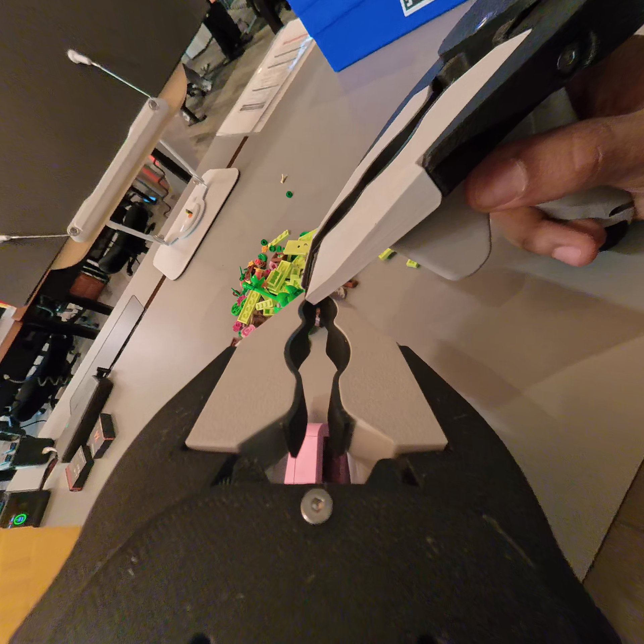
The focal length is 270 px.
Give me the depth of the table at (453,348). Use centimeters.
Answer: 17.3 cm
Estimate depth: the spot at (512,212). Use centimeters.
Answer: 13.2 cm
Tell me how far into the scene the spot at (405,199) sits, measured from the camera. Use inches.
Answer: 3.4 in
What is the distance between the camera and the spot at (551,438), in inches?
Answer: 5.2 in
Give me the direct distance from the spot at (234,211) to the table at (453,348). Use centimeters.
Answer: 38.8 cm
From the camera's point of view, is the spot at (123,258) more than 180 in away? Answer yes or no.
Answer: no
